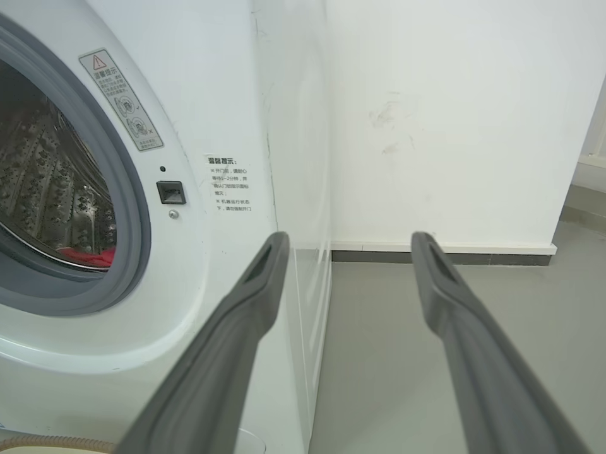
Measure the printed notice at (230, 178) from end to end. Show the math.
Physical size ~ 4.7 cm
Endpoints: (227, 157), (236, 212)
Size in pixels = sqrt((236 - 227)**2 + (212 - 157)**2) = 56 px
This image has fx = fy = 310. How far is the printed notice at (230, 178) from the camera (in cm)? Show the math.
Distance from the camera = focal length * physical size / size in pixels = 310 * 4.7 / 56 = 26.0 cm
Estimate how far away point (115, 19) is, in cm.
20.6
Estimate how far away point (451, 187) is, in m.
0.90
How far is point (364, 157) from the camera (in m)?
0.88
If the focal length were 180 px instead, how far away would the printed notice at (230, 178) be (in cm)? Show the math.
Distance from the camera = focal length * physical size / size in pixels = 180 * 4.7 / 56 = 15.1 cm
